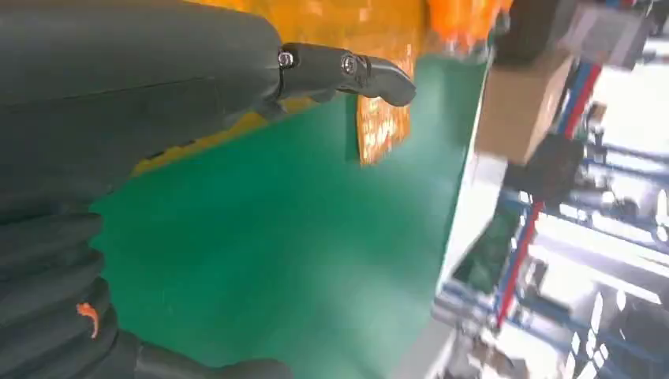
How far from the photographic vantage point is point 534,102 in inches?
27.19

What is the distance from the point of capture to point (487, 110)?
2.465ft

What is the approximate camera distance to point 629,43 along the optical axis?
0.846m

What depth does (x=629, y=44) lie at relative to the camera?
0.842 meters

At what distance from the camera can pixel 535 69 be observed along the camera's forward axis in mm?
686

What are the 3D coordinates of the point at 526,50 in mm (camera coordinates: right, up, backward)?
(369, 277, -659)

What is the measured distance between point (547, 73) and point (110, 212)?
2.534 ft

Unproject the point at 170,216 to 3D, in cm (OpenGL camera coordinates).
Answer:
(-12.6, -1.9, -24.9)

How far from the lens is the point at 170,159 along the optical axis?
235mm

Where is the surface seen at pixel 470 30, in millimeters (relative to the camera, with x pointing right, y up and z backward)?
(171, 211, -437)

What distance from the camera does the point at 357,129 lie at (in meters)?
0.407

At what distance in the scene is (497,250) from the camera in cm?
258.7

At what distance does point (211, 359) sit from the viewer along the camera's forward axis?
12.84 inches
